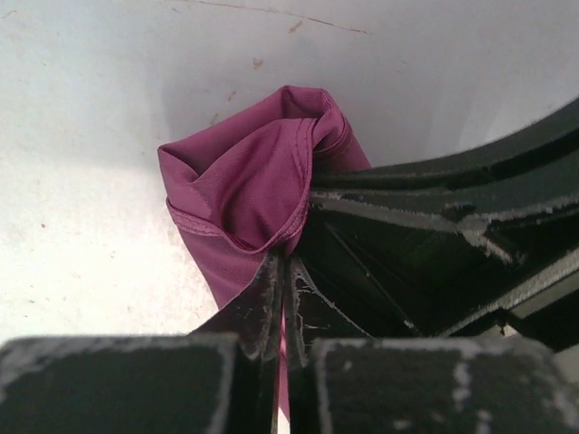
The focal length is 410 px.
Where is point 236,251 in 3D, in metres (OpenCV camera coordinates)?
(-0.019, 0.012, 0.146)

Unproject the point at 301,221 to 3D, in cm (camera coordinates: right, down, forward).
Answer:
(0.4, 0.1, 14.1)

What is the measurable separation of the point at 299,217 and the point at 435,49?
93 millimetres

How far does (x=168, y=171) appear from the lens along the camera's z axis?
14.8 centimetres

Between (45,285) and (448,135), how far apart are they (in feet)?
0.62

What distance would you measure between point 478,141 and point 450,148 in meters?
0.01

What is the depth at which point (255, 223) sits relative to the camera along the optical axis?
0.15 metres

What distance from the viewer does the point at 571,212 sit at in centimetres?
9.3

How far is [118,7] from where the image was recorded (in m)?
0.14

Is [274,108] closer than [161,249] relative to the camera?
Yes

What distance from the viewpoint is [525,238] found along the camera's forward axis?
0.10 m

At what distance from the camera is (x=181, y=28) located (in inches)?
5.60

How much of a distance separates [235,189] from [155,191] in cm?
3.9

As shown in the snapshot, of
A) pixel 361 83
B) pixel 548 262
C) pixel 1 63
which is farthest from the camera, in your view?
pixel 361 83

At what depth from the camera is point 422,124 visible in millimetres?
179

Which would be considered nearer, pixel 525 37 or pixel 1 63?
pixel 1 63

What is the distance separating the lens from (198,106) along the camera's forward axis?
0.15 metres

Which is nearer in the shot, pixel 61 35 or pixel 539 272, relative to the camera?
pixel 539 272

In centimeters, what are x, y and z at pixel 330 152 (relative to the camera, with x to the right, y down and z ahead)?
(1.5, -2.4, 15.3)

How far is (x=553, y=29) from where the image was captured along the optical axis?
6.86 inches

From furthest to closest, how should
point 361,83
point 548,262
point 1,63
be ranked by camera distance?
point 361,83 → point 1,63 → point 548,262

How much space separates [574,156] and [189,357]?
0.11 m

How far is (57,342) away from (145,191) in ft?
0.45
